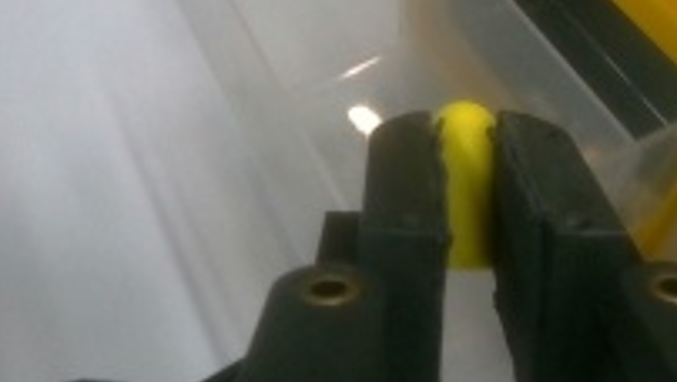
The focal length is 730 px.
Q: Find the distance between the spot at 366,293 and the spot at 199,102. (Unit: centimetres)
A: 24.8 cm.
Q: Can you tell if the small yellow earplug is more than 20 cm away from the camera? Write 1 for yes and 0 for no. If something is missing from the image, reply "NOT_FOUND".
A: 0
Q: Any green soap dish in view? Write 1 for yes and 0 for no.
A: 0
